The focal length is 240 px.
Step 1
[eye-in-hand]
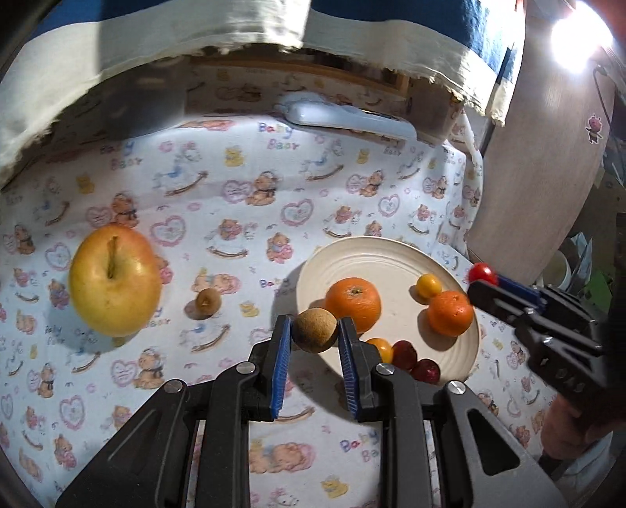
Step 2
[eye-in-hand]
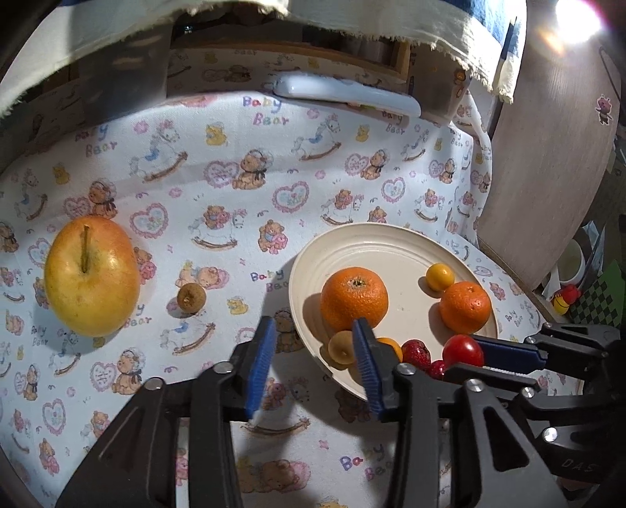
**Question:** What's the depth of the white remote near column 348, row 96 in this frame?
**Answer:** 16.1 centimetres

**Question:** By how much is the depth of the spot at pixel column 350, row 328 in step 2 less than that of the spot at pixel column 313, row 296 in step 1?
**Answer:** 6.7 centimetres

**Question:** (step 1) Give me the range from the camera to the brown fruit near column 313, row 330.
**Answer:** 11.0 centimetres

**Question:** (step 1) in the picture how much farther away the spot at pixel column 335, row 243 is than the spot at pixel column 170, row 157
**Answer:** 11.2 centimetres

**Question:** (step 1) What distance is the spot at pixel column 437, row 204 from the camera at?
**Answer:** 32.0 centimetres

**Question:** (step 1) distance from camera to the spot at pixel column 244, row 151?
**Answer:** 17.6 centimetres

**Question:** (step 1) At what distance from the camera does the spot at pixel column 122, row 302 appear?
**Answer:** 12.8 centimetres

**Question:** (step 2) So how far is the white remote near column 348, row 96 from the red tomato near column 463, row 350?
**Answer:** 19.7 centimetres

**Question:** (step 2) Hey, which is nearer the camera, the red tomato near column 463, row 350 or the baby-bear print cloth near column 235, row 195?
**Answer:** The red tomato

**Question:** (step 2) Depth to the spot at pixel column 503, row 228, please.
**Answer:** 29.8 centimetres

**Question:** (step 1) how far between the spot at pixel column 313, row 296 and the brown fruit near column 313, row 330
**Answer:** 11.4 centimetres

